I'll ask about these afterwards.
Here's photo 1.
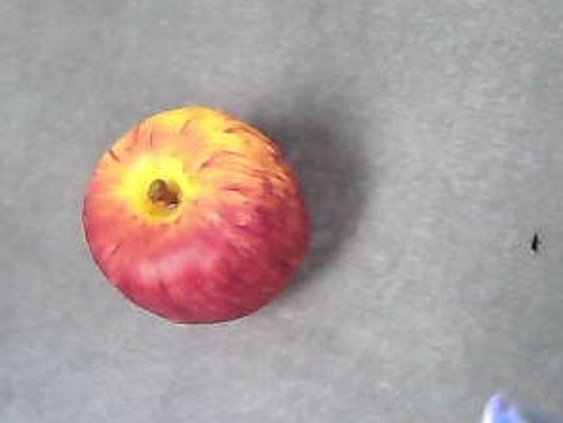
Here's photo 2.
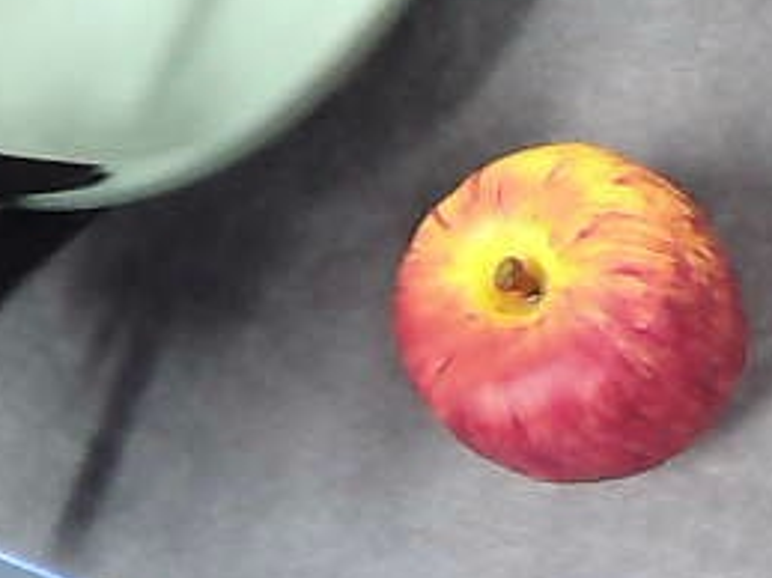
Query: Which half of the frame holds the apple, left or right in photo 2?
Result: right
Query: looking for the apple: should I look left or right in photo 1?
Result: left
